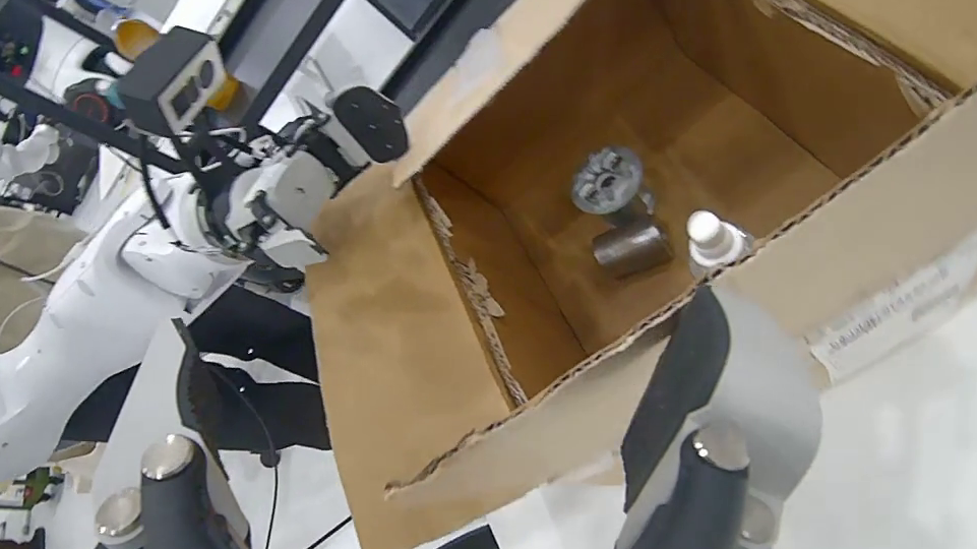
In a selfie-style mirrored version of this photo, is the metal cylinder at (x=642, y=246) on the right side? No
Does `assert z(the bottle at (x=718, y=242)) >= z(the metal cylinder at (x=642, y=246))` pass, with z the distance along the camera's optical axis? No
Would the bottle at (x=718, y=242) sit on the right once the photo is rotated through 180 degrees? No
